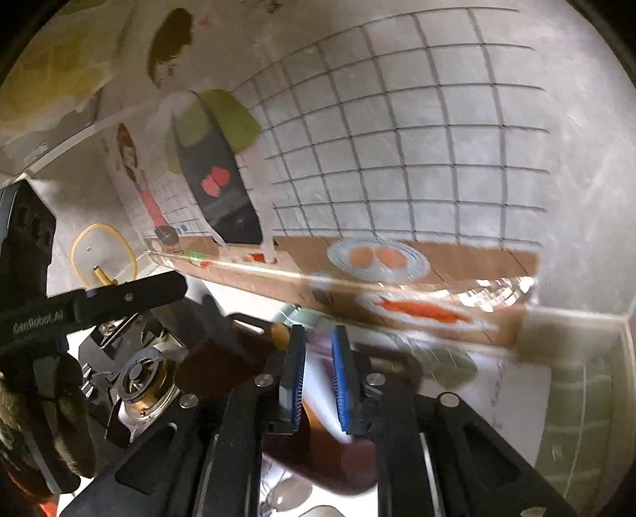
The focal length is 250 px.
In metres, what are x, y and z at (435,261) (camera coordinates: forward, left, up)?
(0.211, -0.111, 0.009)

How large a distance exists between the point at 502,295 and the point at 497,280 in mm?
16

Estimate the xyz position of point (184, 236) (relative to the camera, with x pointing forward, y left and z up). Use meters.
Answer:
(0.523, 0.318, 0.081)

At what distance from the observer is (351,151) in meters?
0.190

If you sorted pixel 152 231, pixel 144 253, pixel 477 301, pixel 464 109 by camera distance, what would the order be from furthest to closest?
pixel 144 253 > pixel 152 231 > pixel 477 301 > pixel 464 109

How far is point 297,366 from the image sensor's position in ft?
0.290

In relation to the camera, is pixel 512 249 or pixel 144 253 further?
pixel 144 253

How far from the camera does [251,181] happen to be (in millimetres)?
282

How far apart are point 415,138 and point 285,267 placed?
25.2 cm

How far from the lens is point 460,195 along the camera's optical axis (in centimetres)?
16.1

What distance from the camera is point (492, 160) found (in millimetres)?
128

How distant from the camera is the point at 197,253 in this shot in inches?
20.97

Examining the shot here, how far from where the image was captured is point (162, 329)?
1.373 ft

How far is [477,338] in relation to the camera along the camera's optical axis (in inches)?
8.28

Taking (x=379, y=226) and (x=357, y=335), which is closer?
(x=379, y=226)

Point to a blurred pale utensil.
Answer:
(322, 382)

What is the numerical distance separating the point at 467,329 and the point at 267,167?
27.8 centimetres

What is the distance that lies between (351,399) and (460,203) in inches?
6.61
